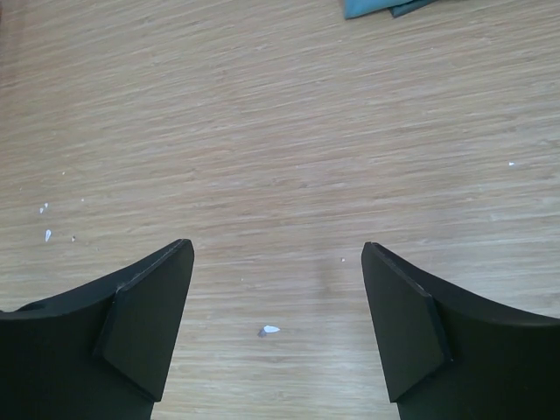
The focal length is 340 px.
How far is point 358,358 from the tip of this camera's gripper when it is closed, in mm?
232

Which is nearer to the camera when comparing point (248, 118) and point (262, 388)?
point (262, 388)

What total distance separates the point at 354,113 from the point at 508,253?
0.207m

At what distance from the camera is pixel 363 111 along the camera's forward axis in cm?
37.9

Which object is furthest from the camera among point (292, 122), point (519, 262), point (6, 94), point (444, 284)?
point (6, 94)

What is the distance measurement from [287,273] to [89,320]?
30.0cm

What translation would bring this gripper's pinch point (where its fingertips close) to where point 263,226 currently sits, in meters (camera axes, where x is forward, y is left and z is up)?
(0.235, 0.017, 0.000)

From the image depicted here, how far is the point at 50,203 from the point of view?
0.483 metres

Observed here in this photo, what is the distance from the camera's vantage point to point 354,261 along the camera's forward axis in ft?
1.144

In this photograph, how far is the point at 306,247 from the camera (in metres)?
0.366

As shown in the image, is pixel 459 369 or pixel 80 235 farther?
pixel 80 235

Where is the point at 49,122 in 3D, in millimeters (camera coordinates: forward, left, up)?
(519, 355, 134)

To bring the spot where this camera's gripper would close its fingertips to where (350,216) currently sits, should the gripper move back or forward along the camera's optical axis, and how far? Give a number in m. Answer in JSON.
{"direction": "forward", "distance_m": 0.210}

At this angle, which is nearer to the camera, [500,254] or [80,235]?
[500,254]

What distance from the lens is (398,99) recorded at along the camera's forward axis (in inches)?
14.59

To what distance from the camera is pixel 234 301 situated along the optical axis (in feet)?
1.233

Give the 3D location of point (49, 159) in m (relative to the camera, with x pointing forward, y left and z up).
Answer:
(0.502, 0.343, 0.074)

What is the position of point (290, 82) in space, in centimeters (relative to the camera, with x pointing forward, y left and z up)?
(41.3, -1.2, 15.3)

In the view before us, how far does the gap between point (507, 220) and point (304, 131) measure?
0.732 feet

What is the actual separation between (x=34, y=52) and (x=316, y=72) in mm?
488

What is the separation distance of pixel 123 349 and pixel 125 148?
430 mm

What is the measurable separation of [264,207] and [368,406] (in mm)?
223

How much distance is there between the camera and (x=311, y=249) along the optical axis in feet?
1.193

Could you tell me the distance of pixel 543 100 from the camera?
0.330 m

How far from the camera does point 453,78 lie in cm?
35.8

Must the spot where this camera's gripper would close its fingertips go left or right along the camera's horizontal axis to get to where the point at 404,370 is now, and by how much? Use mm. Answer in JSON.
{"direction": "right", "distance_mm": 40}

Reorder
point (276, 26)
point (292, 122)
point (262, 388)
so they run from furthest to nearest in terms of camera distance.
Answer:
point (276, 26), point (292, 122), point (262, 388)
